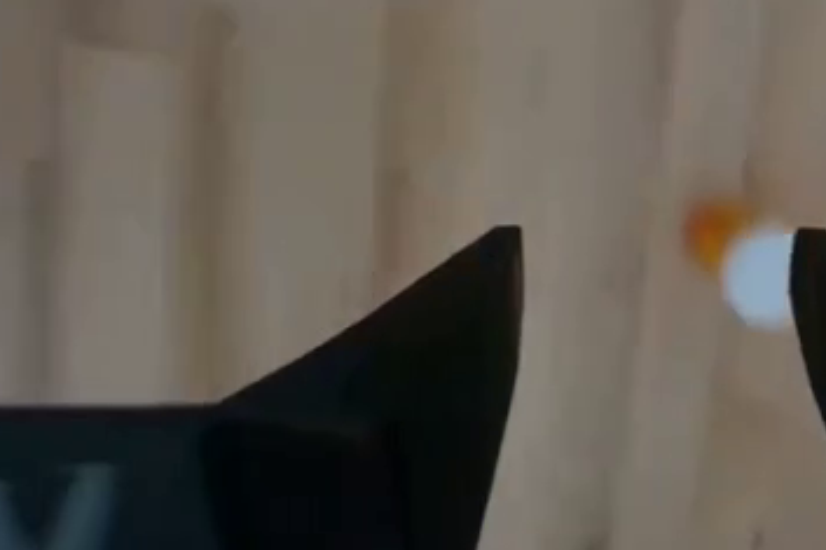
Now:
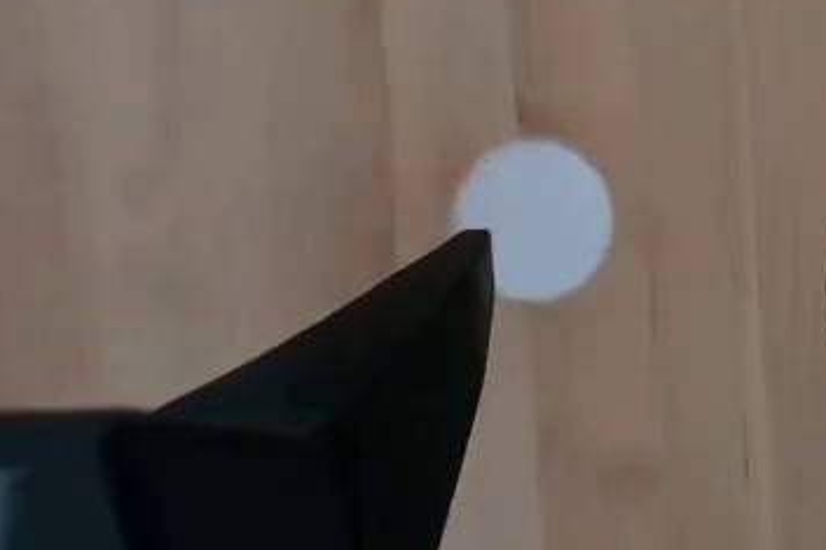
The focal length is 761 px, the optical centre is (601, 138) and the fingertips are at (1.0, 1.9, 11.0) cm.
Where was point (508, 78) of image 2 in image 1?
[745, 146]
